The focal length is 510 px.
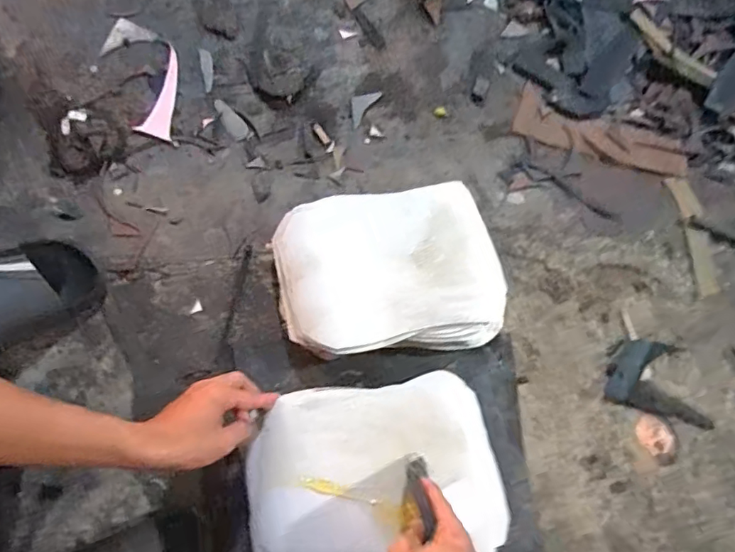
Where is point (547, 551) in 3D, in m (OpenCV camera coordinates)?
(0.207, 0.318, 0.600)

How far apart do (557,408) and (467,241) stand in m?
0.24

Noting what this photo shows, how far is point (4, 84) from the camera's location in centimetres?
72.6

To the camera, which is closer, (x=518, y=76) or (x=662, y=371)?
(x=662, y=371)

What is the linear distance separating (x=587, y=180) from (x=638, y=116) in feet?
0.52

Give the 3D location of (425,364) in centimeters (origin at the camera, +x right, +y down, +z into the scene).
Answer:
(6.9, 10.6, 61.8)

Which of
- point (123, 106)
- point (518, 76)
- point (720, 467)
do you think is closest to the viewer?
point (720, 467)

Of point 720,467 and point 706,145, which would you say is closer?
point 720,467

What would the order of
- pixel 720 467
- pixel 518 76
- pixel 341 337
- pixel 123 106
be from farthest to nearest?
pixel 518 76 > pixel 123 106 > pixel 720 467 > pixel 341 337

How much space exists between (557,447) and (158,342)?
1.655 ft

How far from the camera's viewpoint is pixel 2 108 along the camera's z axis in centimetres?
71.5

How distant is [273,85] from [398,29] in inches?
8.99

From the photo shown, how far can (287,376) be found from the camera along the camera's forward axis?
601 mm

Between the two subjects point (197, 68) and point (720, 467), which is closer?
point (720, 467)

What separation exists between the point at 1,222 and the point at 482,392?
0.65 metres

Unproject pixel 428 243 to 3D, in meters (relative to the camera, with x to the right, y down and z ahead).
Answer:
(0.073, -0.039, 0.616)

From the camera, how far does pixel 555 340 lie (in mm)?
677

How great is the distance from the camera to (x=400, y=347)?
598 mm

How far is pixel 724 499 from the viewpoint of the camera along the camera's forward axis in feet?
2.09

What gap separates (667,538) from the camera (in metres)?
0.62

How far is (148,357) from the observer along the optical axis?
599 mm

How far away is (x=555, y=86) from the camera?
2.703 ft

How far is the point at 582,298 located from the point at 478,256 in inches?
6.77
